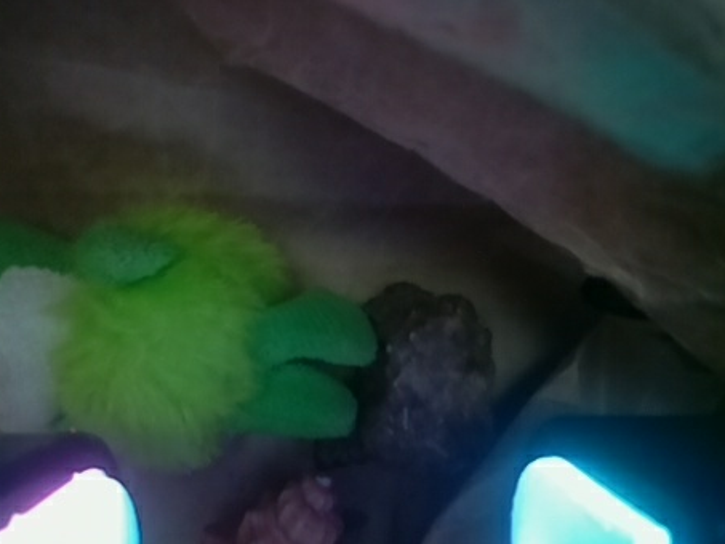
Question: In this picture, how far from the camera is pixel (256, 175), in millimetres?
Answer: 105

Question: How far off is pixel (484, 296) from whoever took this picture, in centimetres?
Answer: 12

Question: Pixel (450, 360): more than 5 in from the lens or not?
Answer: no

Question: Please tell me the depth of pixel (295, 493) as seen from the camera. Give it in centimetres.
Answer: 9

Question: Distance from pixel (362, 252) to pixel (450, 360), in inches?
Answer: 1

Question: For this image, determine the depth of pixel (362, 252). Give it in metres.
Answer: 0.11

